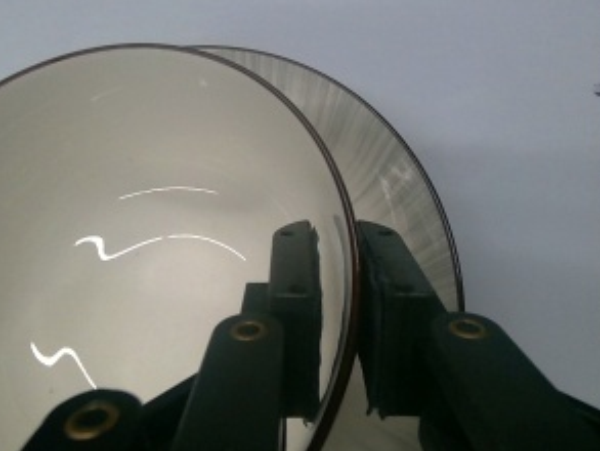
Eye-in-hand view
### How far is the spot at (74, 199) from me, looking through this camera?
about 16.1 cm

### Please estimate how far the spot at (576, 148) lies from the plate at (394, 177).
about 6.9 cm

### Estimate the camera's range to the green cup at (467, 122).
No green cup in view, so I can't say.

